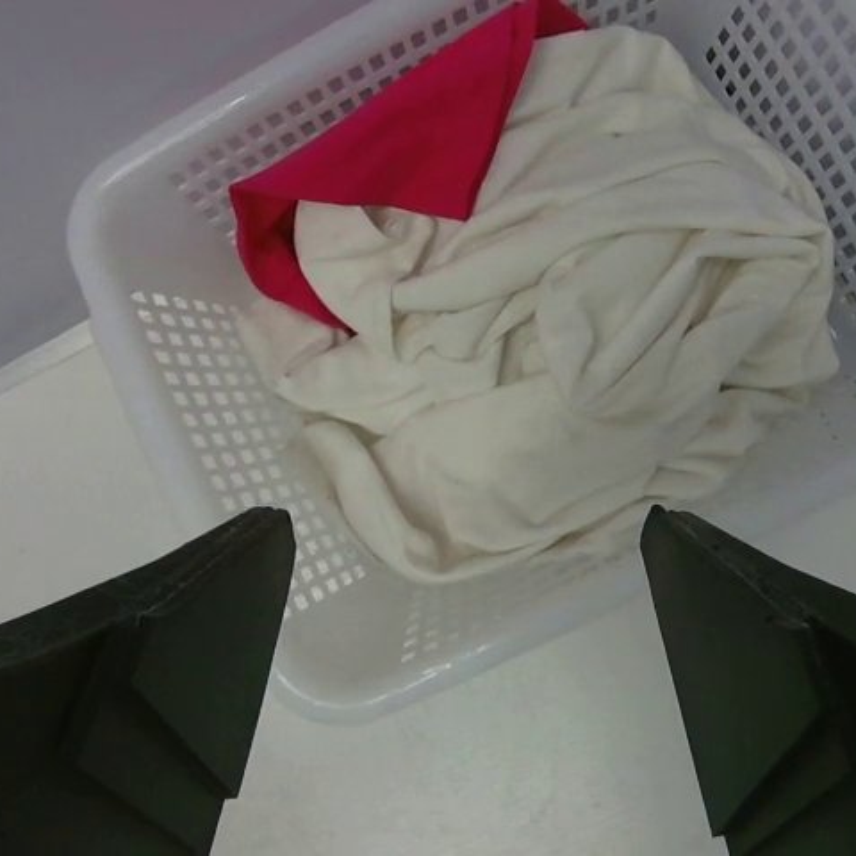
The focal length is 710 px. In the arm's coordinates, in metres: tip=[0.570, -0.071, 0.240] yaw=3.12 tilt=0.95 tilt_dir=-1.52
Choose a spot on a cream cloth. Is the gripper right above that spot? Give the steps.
Cream cloth: pixel (569, 357)
Where the gripper would land: (501, 496)
Gap right in the picture: about 0.031 m
Gap up in the picture: about 0.057 m
Picture right, in the arm's axes = (cos(yaw), sin(yaw)) = (cos(3.12), sin(3.12)) = (-1.000, 0.022)
Picture up, in the arm's axes = (-sin(yaw), cos(yaw)) = (-0.022, -1.000)
Move = gap right * picture right + gap up * picture up = 0.031 * (-1.000, 0.022) + 0.057 * (-0.022, -1.000) = (-0.032, -0.056) m
Goal = tip + move = (0.570, -0.071) + (-0.032, -0.056) = (0.538, -0.127) m
Length of the move = sqrt((-0.032)^2 + (-0.056)^2) = 0.064 m
Lined up (within 0.02 m)? 0.064 >= 0.02, so no
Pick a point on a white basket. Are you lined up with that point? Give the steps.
White basket: pixel (851, 84)
Where the gripper would land: (501, 496)
Gap right in the picture: about 0.152 m
Gap up in the picture: about 0.175 m
Picture right, in the arm's axes = (cos(yaw), sin(yaw)) = (cos(3.12), sin(3.12)) = (-1.000, 0.022)
Picture up, in the arm's axes = (-sin(yaw), cos(yaw)) = (-0.022, -1.000)
Move = gap right * picture right + gap up * picture up = 0.152 * (-1.000, 0.022) + 0.175 * (-0.022, -1.000) = (-0.156, -0.172) m
Goal = tip + move = (0.570, -0.071) + (-0.156, -0.172) = (0.414, -0.243) m
Length of the move = sqrt((-0.156)^2 + (-0.172)^2) = 0.232 m
Lined up (within 0.02 m)? 0.232 >= 0.02, so no
